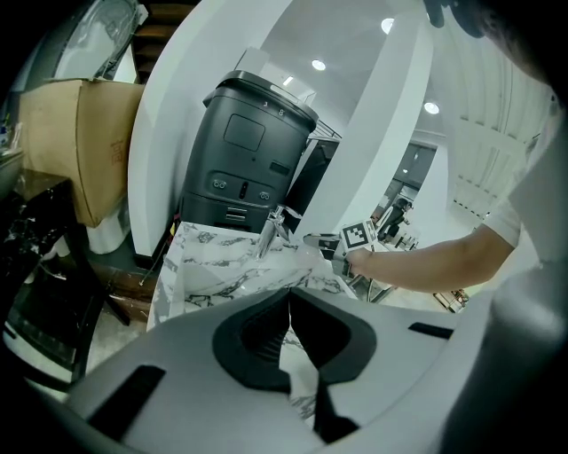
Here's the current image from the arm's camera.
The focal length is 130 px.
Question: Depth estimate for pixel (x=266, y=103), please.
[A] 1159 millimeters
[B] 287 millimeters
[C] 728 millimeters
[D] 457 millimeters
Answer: [D] 457 millimeters

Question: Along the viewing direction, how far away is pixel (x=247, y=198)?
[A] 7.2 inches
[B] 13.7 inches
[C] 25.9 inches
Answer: [C] 25.9 inches

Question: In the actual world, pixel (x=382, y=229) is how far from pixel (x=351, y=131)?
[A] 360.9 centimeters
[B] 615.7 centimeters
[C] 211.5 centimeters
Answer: [C] 211.5 centimeters

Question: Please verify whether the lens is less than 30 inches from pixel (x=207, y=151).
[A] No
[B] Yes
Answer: [B] Yes

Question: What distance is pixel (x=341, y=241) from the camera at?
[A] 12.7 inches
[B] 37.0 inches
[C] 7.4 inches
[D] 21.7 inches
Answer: [A] 12.7 inches

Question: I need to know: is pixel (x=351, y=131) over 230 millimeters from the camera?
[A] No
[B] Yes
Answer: [B] Yes

